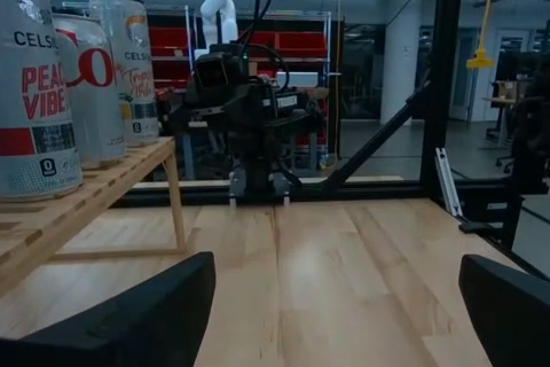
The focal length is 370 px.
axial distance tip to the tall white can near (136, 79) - 33.4 centimeters
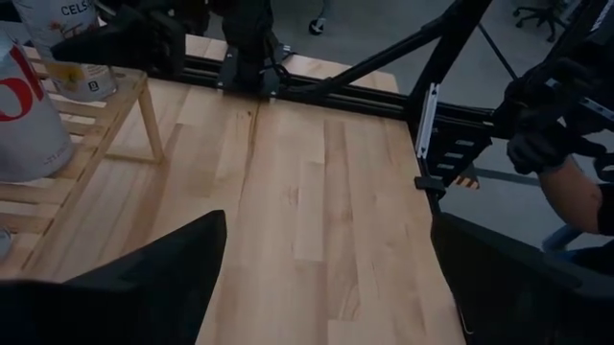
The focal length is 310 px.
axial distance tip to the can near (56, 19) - 19.3 centimeters
